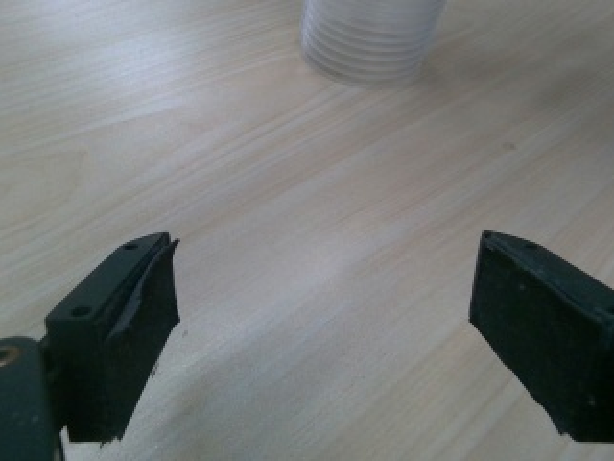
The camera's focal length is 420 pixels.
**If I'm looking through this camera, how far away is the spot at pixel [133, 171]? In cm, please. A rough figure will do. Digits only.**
17

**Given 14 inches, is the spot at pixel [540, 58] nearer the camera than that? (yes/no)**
yes

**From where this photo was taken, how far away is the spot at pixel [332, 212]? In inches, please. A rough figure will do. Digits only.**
7

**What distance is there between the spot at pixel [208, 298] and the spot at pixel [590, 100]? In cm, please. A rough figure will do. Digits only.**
24

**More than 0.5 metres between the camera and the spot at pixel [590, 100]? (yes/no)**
no

